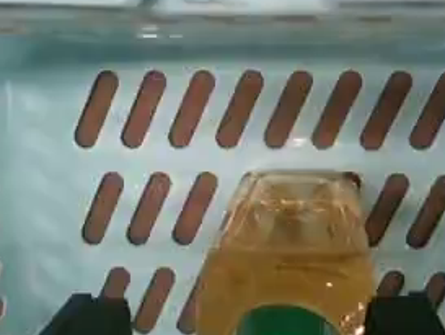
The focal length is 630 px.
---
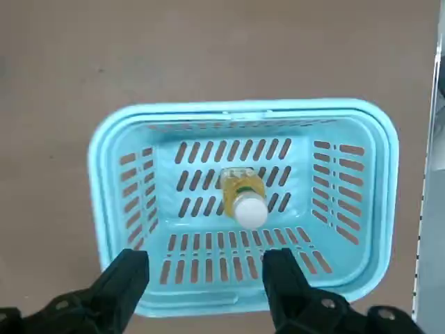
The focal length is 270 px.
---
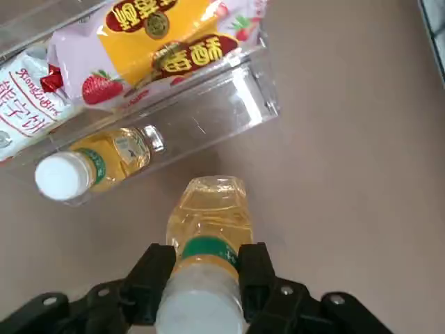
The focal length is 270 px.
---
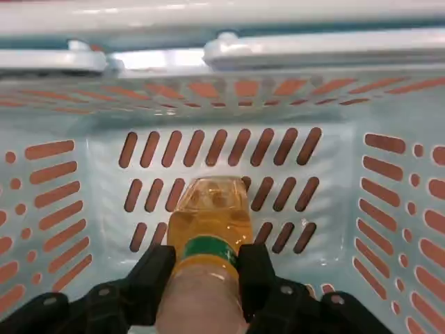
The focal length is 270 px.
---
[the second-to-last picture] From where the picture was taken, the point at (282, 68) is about 14.3in away.
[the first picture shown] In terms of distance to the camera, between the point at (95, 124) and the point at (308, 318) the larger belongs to the point at (95, 124).
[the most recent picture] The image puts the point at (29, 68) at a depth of 3.2in.
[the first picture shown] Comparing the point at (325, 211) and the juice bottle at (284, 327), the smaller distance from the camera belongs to the juice bottle at (284, 327).
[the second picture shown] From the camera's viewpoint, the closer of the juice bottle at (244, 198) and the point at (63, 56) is the juice bottle at (244, 198).
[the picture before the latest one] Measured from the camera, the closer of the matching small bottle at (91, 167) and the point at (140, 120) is the matching small bottle at (91, 167).
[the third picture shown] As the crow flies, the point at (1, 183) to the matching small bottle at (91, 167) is 9.9in.
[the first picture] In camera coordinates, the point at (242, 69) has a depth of 11.0in.
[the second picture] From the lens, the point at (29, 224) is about 17.9in away.
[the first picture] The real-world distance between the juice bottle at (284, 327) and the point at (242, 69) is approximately 5.4in.
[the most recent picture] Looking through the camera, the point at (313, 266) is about 11.1in away.
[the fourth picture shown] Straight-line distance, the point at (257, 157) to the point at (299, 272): 5.1in.
